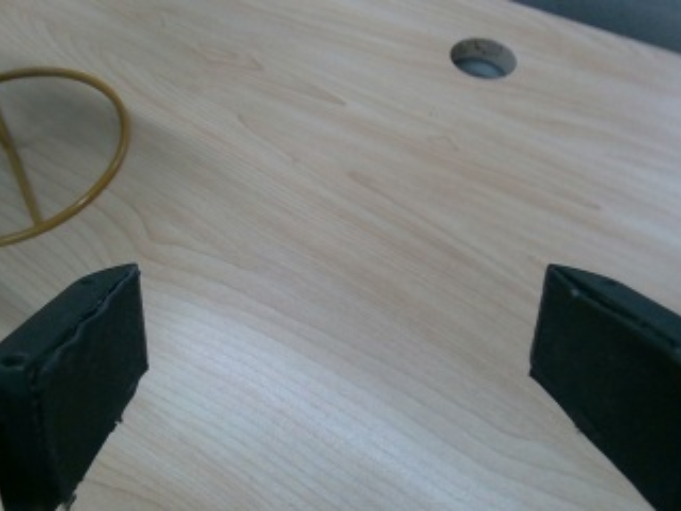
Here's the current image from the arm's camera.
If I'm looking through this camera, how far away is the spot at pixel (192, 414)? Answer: 21.5 cm
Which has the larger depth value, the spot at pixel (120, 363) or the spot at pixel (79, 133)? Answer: the spot at pixel (79, 133)
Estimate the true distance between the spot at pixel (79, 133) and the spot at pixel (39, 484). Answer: 29.9 cm
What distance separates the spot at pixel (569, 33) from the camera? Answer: 39.1 cm
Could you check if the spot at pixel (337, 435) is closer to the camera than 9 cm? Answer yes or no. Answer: no
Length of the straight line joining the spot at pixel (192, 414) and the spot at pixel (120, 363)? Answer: 14.9 cm
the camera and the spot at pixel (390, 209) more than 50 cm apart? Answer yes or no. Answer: no
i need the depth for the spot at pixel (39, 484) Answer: 6.0 cm
